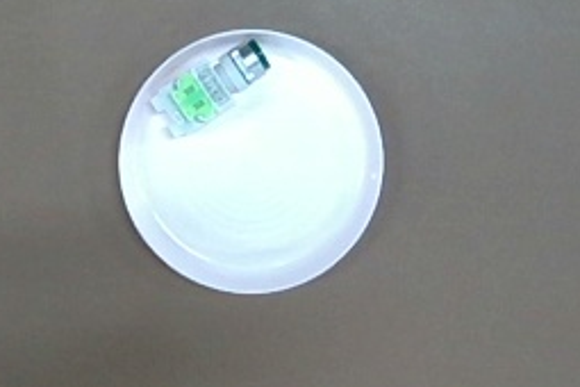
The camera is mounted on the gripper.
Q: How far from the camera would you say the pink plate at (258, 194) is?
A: Roughly 632 mm
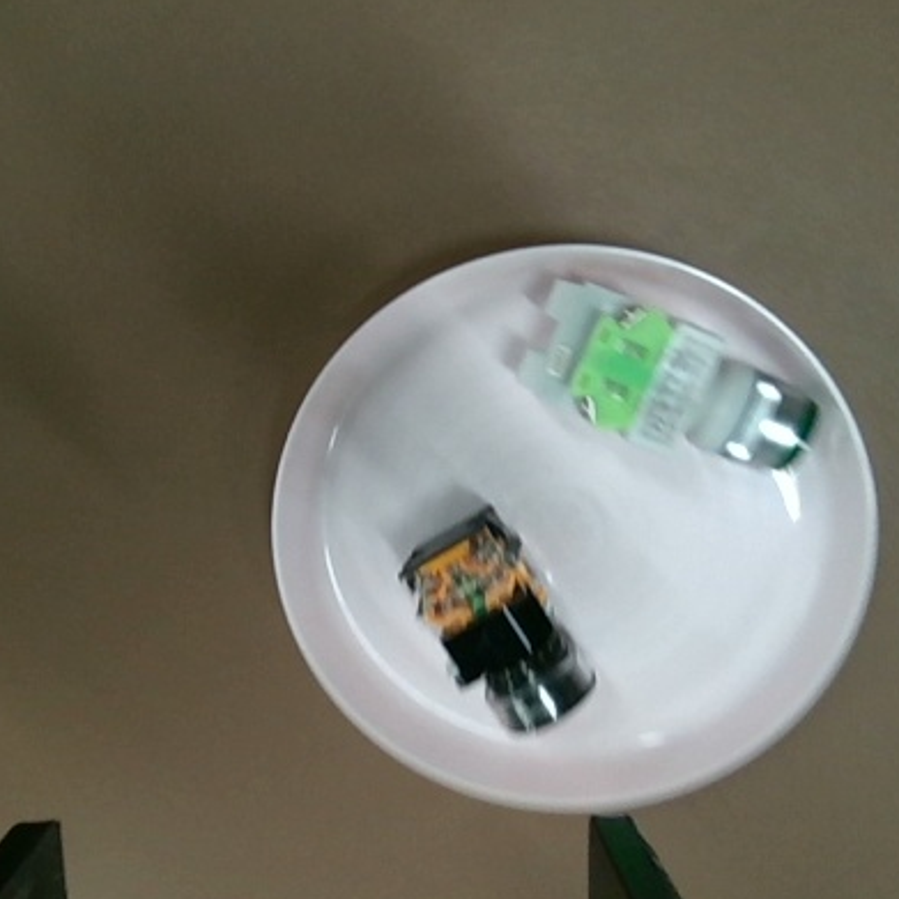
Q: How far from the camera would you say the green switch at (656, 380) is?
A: Roughly 247 mm
